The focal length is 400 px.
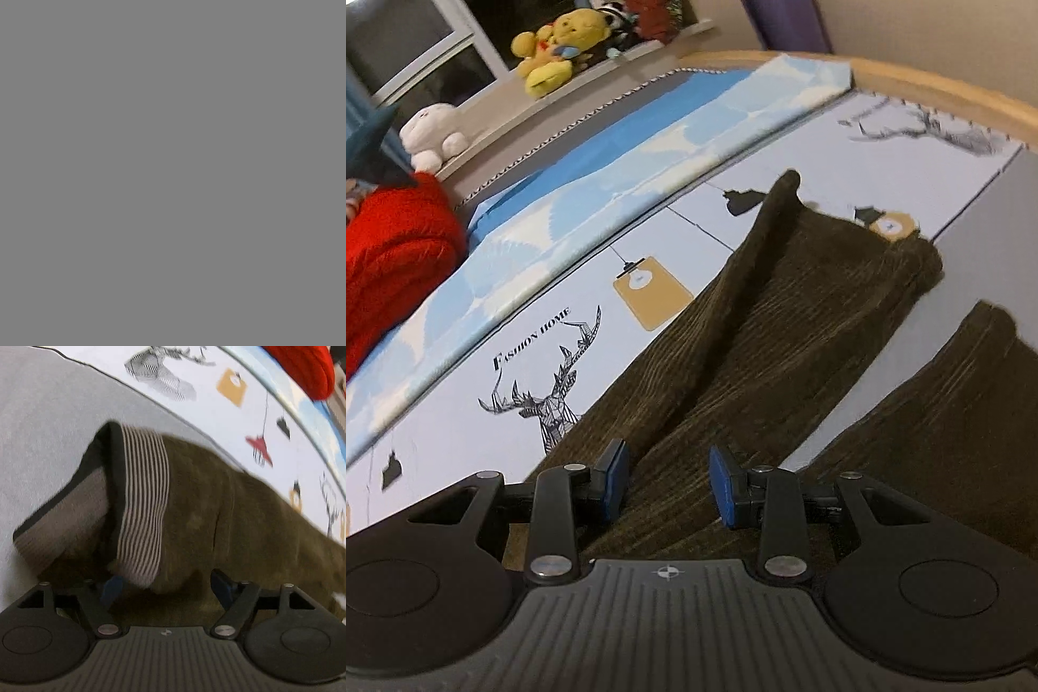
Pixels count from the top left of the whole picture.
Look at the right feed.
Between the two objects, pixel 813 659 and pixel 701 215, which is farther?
pixel 701 215

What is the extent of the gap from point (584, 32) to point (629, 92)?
0.27 metres

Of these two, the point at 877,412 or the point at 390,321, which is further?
the point at 390,321

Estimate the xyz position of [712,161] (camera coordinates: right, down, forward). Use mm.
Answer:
(33, -270, 544)

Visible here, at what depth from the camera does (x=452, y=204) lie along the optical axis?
1020 mm

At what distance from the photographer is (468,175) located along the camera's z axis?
99.9 cm

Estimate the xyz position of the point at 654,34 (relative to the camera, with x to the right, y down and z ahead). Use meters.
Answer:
(-0.105, -0.998, 0.986)

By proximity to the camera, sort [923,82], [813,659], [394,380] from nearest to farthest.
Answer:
[813,659]
[923,82]
[394,380]

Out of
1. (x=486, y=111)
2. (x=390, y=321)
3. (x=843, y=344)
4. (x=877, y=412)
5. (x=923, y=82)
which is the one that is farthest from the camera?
(x=486, y=111)

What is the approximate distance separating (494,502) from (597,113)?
123.9 cm

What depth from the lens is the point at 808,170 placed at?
459 mm

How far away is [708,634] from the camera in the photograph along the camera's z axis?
42mm

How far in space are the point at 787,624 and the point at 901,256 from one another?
0.32 m

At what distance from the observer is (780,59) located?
2.150ft

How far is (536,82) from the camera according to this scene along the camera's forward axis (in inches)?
36.53

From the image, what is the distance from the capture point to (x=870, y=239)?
1.107 feet

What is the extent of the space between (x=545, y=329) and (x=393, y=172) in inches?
26.04

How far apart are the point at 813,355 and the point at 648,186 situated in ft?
1.32

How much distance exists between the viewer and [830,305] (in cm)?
31.4

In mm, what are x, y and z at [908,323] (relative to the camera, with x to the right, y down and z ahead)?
(174, -19, 287)

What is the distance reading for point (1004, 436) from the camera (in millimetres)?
199

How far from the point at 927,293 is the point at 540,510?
33.0 centimetres

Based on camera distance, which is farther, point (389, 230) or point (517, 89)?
point (517, 89)
